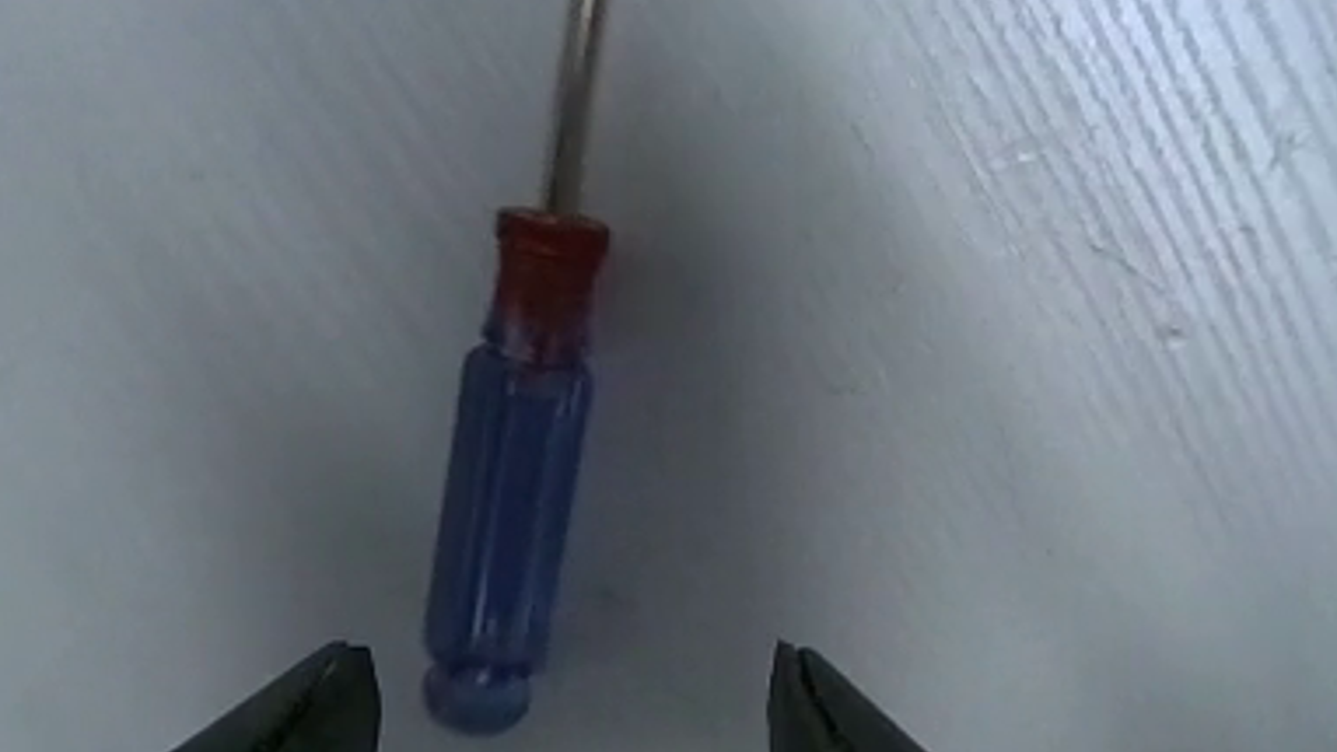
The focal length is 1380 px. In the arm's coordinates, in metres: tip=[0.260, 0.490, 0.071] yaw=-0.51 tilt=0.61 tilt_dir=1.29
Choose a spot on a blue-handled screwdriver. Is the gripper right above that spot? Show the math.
Blue-handled screwdriver: at (505, 512)
Going straight down, the gripper lands at: (637, 546)
Offset right in the image ≈ -0.016 m
Offset up in the image ≈ 0.007 m
Image right, in the arm's axes = (cos(yaw), sin(yaw)) = (cos(-0.51), sin(-0.51)) = (0.873, -0.488)
Image up, in the arm's axes = (-sin(yaw), cos(yaw)) = (0.488, 0.873)
Move = offset right × image right + offset up × image up = -0.016 × (0.873, -0.488) + 0.007 × (0.488, 0.873) = (-0.011, 0.014) m
Target = tip + move = (0.260, 0.490) + (-0.011, 0.014) = (0.249, 0.504) m
Length of the move = √((-0.011)² + 0.014²) = 0.018 m
Lined up (within 0.02 m)? 0.018 < 0.02, so yes
